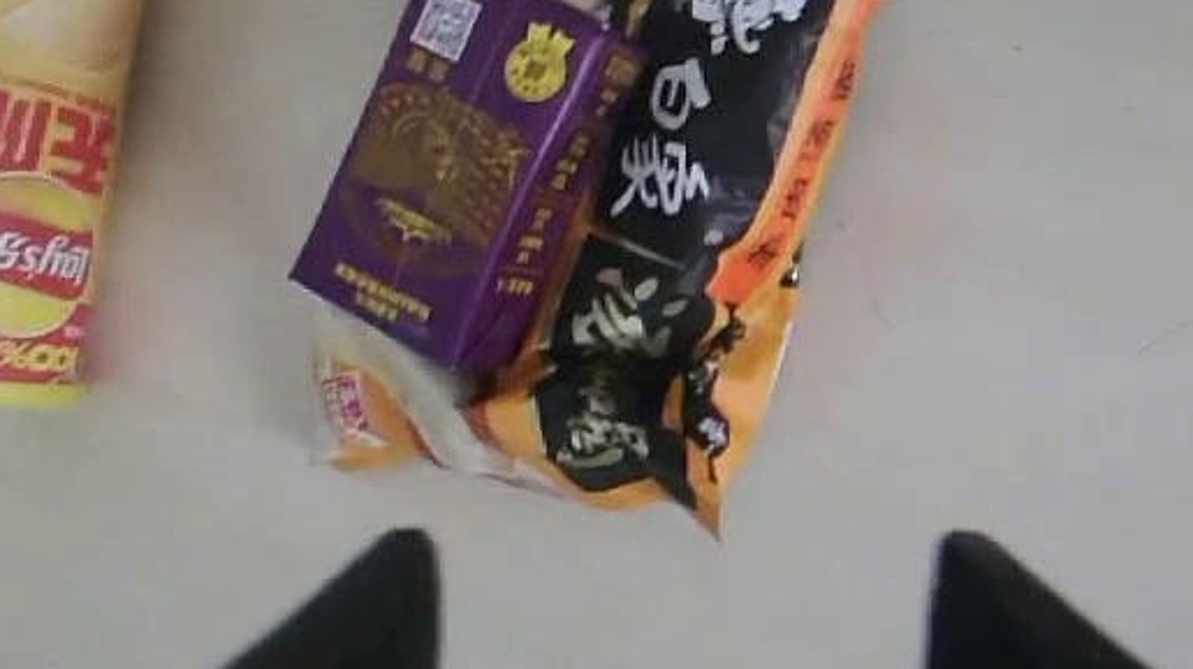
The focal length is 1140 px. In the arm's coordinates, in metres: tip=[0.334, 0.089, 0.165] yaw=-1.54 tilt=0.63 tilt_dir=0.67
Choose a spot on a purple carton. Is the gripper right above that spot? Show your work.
Purple carton: pixel (473, 163)
Spot straight below the gripper: (958, 528)
Offset right in the picture ~ -0.092 m
Offset up in the picture ~ 0.080 m
Picture right, in the arm's axes = (cos(yaw), sin(yaw)) = (cos(-1.54), sin(-1.54)) = (0.031, -1.000)
Picture up, in the arm's axes = (-sin(yaw), cos(yaw)) = (1.000, 0.031)
Move = offset right * picture right + offset up * picture up = -0.092 * (0.031, -1.000) + 0.080 * (1.000, 0.031) = (0.077, 0.094) m
Goal = tip + move = (0.334, 0.089) + (0.077, 0.094) = (0.411, 0.183) m
Length of the move = sqrt(0.077**2 + 0.094**2) = 0.122 m
Lined up (within 0.02 m)? 0.122 >= 0.02, so no
